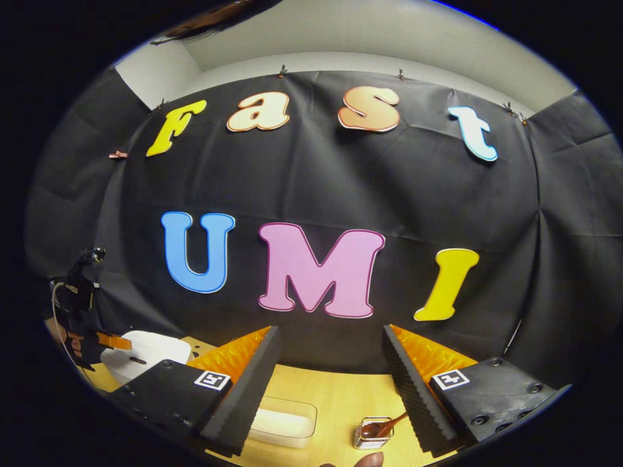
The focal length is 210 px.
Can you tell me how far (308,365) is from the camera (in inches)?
25.89

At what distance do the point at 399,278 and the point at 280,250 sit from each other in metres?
0.366

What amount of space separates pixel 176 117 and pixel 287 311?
1.022 metres

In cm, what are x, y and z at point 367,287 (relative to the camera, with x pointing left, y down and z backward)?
(-16.3, 17.8, -57.5)

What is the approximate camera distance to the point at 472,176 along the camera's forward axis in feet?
1.689

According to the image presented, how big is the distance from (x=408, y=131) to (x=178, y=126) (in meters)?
0.890

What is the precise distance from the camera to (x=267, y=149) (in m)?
0.609

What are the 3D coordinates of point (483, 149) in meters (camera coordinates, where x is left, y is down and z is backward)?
(-0.612, -0.358, -0.503)

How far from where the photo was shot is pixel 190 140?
61.8cm

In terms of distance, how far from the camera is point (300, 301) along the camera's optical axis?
0.602 metres

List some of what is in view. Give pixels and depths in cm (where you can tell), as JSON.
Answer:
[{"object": "small metal chopstick holder", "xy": [372, 436]}, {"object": "pale wooden desk", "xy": [338, 395], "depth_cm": 49.1}]

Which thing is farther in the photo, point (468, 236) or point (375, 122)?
point (375, 122)

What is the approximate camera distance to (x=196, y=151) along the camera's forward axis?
61.7cm

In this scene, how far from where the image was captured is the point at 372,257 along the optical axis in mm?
568

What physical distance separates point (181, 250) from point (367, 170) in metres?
0.674

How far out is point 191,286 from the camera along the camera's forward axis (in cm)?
62.5
